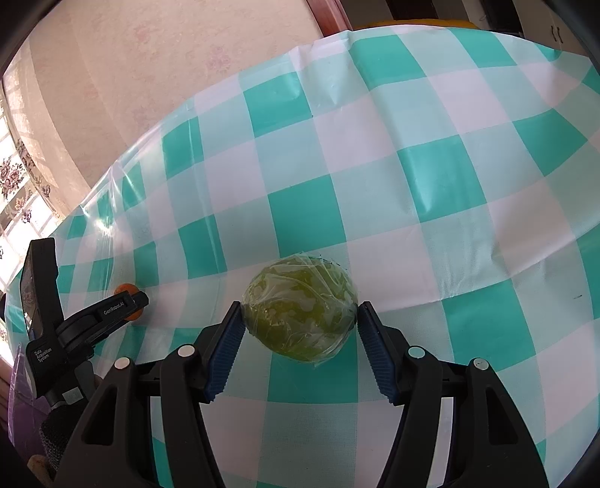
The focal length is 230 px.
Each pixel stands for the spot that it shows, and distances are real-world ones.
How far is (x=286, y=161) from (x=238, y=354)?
0.16 m

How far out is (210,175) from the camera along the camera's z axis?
0.673 ft

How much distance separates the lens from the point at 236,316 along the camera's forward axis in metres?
0.10

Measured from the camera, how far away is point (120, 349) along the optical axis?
204 mm

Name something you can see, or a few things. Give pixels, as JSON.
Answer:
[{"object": "pink wall", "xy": [112, 56]}, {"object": "curtained window", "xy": [15, 188]}, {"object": "orange", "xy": [126, 288]}]

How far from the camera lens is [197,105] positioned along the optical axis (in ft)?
0.65

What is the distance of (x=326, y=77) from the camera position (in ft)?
0.54

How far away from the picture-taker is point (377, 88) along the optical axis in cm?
14.6

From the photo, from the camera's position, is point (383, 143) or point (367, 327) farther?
point (383, 143)

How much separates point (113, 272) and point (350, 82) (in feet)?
1.27

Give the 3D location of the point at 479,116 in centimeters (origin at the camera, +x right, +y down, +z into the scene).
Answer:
(14.0, -10.5, 11.8)

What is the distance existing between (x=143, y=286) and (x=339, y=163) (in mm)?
283

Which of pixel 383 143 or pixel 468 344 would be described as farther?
pixel 383 143

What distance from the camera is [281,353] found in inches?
3.91

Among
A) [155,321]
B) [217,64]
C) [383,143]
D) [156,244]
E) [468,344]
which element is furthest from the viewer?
[217,64]

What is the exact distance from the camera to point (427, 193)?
0.15 metres

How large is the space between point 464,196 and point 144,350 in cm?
32.7

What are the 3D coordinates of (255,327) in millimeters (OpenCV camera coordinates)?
(-21, 35, 100)
